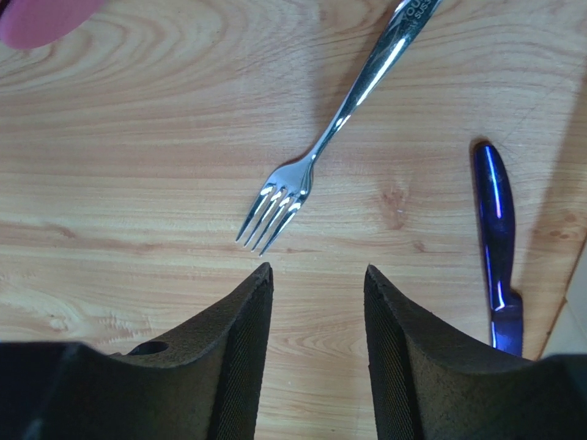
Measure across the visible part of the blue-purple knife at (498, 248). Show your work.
Physical size ≈ 1.8 cm
Edges: (481, 250), (514, 247)
Apparent size = √((514 - 481)² + (250 - 247)²) = 33 px
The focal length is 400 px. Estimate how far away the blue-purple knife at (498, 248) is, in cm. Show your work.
Depth = focal length × physical size / apparent size = 400 × 1.8 / 33 = 21.8 cm
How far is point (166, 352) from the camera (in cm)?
6.8
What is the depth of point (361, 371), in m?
0.295
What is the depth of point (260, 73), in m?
0.187
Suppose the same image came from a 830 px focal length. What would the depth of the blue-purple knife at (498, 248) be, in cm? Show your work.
Depth = focal length × physical size / apparent size = 830 × 1.8 / 33 = 45.3 cm
